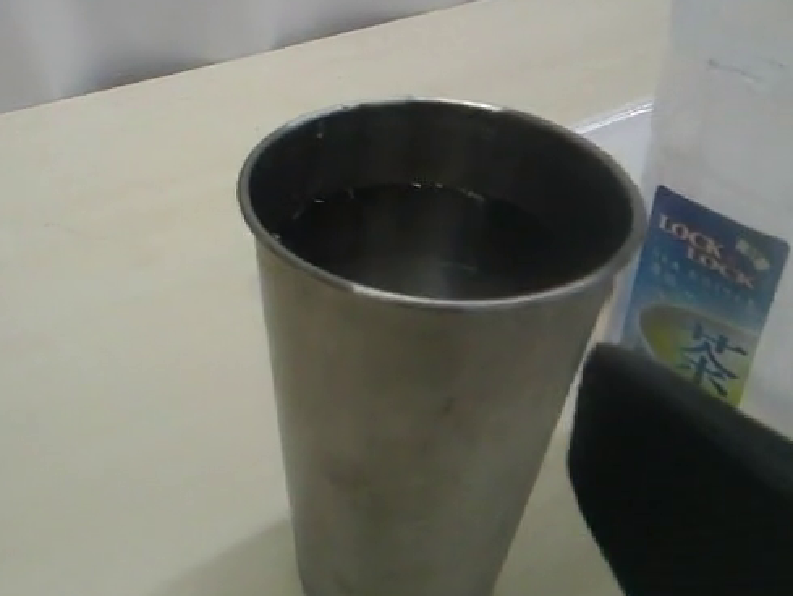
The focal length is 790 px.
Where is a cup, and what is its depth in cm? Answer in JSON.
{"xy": [439, 352], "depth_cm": 15.2}
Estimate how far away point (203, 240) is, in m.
0.412
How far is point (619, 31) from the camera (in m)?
0.632
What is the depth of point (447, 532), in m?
0.193
